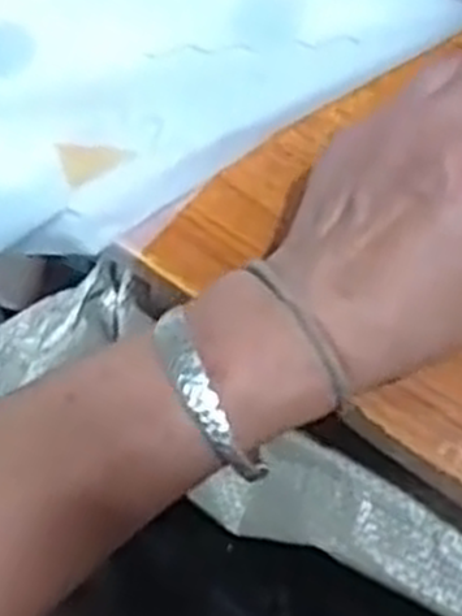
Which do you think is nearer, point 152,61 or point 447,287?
point 447,287

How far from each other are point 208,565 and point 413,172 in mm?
428

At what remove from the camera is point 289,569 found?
71.1 cm

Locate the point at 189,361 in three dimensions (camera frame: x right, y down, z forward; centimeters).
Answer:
(-1.3, 1.6, 33.1)

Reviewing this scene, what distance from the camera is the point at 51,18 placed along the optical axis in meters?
0.451

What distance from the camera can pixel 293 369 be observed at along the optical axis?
33.1 cm

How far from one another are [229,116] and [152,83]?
36 mm

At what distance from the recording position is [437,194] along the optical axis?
331 mm

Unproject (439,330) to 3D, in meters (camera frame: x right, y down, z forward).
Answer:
(0.068, 0.007, 0.335)

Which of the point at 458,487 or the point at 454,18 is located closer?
the point at 458,487

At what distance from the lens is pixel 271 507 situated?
492mm

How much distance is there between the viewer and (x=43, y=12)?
1.485 feet

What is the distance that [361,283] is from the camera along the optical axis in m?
0.332

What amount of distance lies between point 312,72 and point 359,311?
14.2 centimetres

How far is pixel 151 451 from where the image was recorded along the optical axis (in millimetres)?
334

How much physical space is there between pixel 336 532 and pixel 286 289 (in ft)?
0.544

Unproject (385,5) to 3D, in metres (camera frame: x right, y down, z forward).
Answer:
(0.066, -0.129, 0.430)

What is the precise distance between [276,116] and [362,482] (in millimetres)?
165

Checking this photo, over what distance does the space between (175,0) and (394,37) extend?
0.314 feet

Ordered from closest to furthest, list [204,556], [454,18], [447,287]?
[447,287], [454,18], [204,556]

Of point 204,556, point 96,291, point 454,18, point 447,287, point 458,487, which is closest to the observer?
point 447,287

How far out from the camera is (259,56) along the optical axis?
0.433 metres
